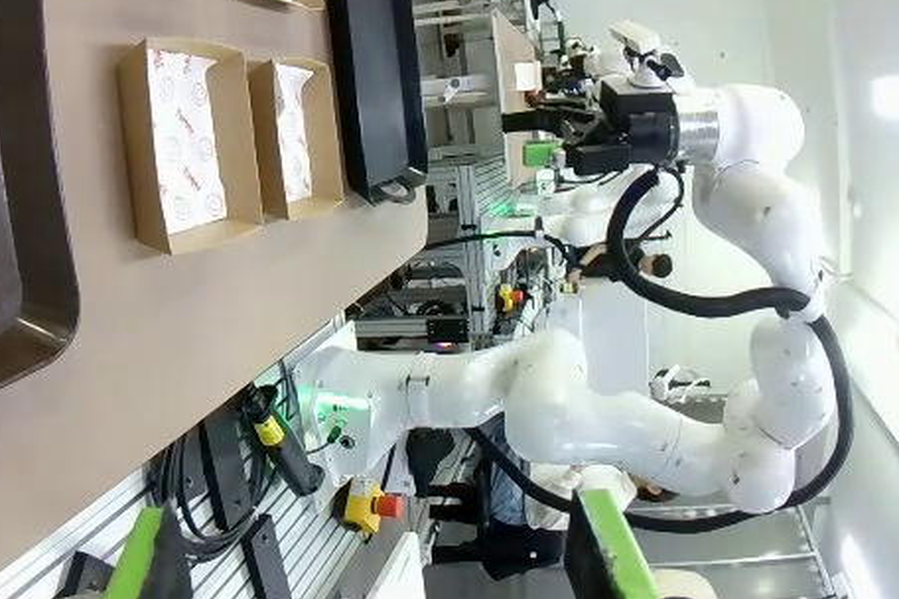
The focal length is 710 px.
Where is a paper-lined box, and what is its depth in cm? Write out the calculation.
Position in the image: (304, 146)
Endpoints: (287, 60), (306, 216)
Size in the image = √((306 - 287)² + (216 - 60)²) = 157 px
True size ≈ 15.7 cm
Depth = focal length × true size / size in the image = 710 × 15.7 / 157 = 71.0 cm
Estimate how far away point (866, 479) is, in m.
3.140
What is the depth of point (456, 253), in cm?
263.5
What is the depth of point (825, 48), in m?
3.446
